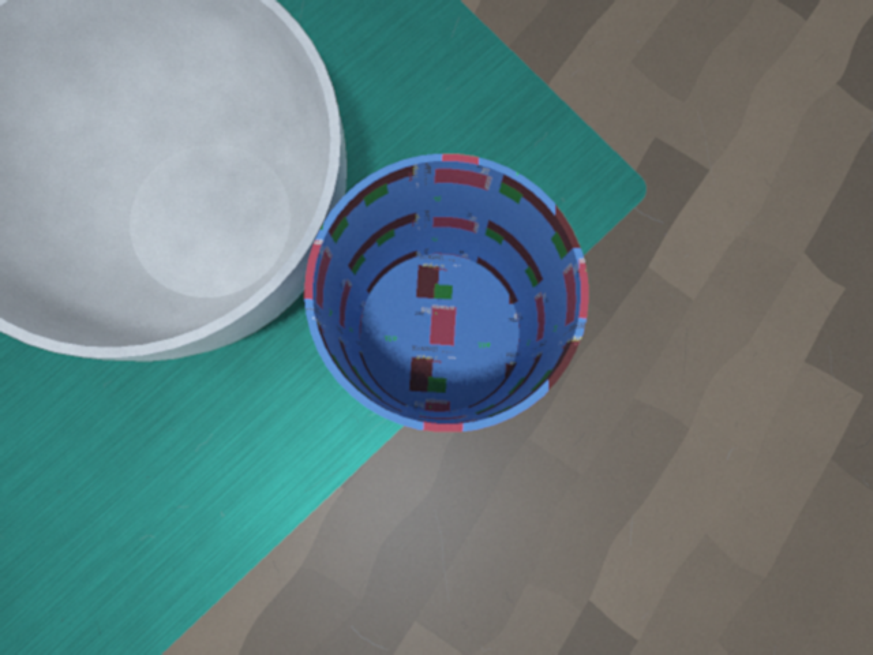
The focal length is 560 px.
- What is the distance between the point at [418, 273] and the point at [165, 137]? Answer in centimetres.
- 16.3 cm
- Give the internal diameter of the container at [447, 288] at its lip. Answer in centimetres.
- 9.6 cm
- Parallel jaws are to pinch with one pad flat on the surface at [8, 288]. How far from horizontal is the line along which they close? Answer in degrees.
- 8 deg
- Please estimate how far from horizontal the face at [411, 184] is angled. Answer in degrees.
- 90 deg
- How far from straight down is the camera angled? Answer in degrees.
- 8 deg
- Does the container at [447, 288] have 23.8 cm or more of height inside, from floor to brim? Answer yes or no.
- no
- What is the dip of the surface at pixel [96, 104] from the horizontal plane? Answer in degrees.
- 63 deg
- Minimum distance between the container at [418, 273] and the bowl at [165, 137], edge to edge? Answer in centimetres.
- 0.7 cm
